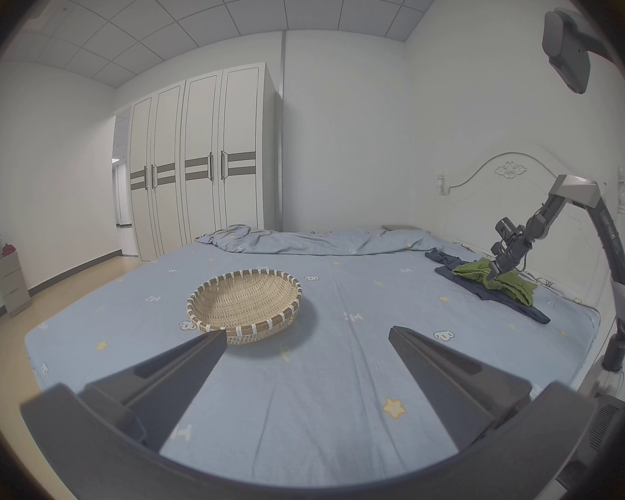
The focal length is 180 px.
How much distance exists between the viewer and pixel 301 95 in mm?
1550

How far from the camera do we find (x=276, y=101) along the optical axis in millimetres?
1539

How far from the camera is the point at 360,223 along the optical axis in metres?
1.937

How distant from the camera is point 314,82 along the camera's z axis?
1499 mm

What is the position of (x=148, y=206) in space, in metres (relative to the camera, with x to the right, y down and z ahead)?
(-1.647, -0.430, 1.359)

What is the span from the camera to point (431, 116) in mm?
1303

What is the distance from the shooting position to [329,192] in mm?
1852

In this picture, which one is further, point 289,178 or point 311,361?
point 289,178

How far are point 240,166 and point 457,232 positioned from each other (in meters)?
1.785

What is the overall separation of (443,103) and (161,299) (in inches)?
89.94

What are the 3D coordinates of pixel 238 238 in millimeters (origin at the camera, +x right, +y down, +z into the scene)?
(-447, -69, 1028)

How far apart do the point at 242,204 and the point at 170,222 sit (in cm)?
80.0

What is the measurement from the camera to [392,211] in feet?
6.213

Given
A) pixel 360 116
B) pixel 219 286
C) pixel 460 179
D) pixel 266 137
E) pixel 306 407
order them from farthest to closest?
pixel 360 116
pixel 266 137
pixel 460 179
pixel 219 286
pixel 306 407

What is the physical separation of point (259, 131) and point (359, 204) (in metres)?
1.220

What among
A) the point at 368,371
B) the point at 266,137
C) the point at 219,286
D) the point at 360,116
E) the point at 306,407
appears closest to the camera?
the point at 306,407

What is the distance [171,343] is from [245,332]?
0.212 meters

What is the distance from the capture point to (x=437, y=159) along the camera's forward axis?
134.2 centimetres

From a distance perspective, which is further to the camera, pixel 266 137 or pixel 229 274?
pixel 266 137

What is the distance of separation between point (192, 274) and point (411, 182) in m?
2.178

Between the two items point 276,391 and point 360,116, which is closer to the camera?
point 276,391

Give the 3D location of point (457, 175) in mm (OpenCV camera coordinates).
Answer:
(1136, -568, 1099)

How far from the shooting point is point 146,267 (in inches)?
26.10
